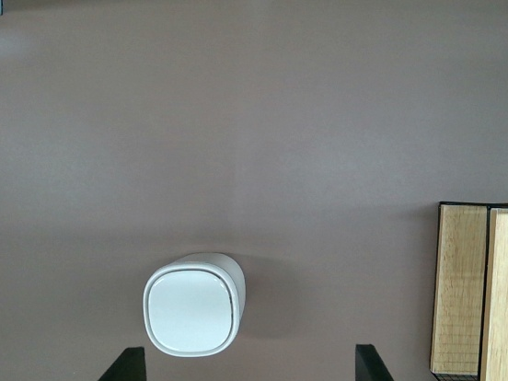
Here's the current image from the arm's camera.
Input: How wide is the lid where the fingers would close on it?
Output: Around 12.0 cm.
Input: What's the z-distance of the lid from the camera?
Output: Around 48.3 cm.
